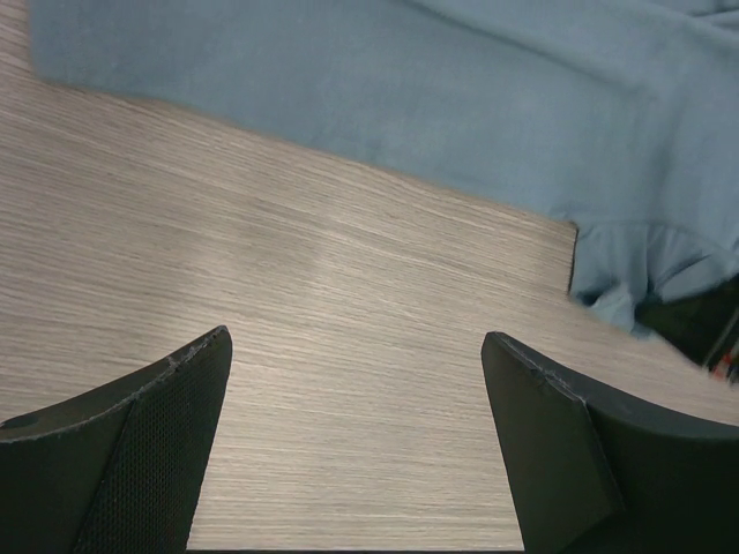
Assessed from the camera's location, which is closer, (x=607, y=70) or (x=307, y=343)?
(x=307, y=343)

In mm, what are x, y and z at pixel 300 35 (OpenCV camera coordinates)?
(-41, -145, 267)

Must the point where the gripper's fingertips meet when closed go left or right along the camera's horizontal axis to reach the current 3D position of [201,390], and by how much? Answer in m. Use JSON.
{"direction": "left", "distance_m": 0.041}

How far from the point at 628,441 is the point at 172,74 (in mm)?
268

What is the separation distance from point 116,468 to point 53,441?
0.061 feet

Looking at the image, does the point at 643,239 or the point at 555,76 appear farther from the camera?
the point at 643,239

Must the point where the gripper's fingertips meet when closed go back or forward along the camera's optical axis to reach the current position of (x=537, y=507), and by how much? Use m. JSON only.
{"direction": "back", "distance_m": 0.046}

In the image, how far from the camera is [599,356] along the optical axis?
0.40 metres

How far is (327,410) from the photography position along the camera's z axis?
1.020 feet

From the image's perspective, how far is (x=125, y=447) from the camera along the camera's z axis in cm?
8.0

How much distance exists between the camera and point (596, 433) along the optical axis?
77 mm

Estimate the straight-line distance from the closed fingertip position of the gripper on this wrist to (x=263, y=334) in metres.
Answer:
0.15

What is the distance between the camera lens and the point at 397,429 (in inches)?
13.18

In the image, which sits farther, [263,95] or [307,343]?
[307,343]

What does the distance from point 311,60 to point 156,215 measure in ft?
0.42

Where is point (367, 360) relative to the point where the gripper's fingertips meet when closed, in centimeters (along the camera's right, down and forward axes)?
(0.1, 3.8, 16.7)

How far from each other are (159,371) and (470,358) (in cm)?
28.0

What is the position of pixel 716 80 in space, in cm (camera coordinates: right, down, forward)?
(31.2, -18.0, 40.4)

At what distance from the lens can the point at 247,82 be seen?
0.26 meters

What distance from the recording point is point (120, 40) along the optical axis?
23.4cm

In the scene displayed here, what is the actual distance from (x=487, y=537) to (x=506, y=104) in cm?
35.4

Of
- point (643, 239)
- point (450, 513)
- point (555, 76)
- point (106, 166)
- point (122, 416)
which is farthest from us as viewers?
point (643, 239)

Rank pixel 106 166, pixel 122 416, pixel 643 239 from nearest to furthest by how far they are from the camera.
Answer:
pixel 122 416, pixel 106 166, pixel 643 239

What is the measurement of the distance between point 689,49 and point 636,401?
435 millimetres

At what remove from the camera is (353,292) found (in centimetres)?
30.5

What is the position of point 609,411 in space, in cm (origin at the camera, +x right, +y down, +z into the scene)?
(4.1, 2.3, 7.8)

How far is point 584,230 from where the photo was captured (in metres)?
0.37
